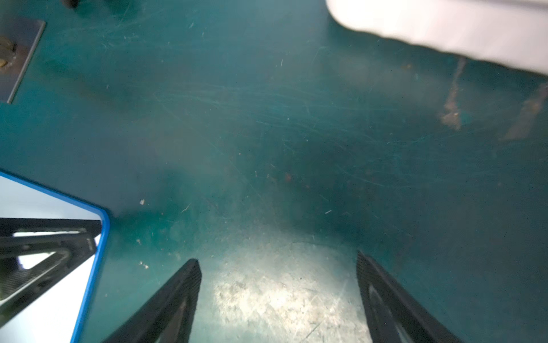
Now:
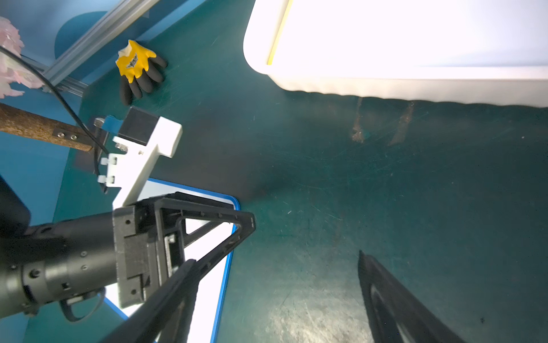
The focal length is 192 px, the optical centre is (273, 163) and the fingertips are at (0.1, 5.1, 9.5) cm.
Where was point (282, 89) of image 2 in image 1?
[338, 25]
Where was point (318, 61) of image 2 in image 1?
out of view
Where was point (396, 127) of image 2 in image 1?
[517, 115]
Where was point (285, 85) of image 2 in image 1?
[348, 17]
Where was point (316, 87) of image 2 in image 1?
[410, 27]
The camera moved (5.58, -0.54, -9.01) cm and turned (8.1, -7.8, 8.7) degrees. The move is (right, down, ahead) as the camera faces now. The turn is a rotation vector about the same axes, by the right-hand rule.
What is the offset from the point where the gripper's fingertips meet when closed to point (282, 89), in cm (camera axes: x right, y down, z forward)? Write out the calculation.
Same point in image 1: (338, 25)
Lens distortion: small
Corrected for the turn = (338, 25) rotated by (-8.1, 7.8, -8.7) degrees = (342, 48)
Parallax in x = 342 - 282 = 60 px
Pixels from centre = 342 - 273 = 69 px
Depth = (focal length * move right - pixels from centre * move ahead) / parallax = (192 * 5.58 - 69 * (-9.01)) / 60 = (1071.36 - (-621.69)) / 60 = 1693.05 / 60 = 28.2 cm
Right of the camera: about 1.4 cm
Down from the camera: about -10.0 cm
From the fingertips = (right, down, depth) - fingertips = (1.4, -10.0, 28.2) - (0.1, 5.1, 9.5) = (1.3, -15.1, 18.7) cm
Between the fingers? no
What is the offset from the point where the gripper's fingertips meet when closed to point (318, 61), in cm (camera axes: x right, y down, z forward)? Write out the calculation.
Same point in image 1: out of view, so can't triangulate
Depth by eye: about 25.9 cm
Right of the camera: about 6.0 cm
Down from the camera: about -12.8 cm
From the fingertips = (right, down, depth) - fingertips = (6.0, -12.8, 25.9) - (0.1, 5.1, 9.5) = (5.9, -17.9, 16.4) cm
Between the fingers? no
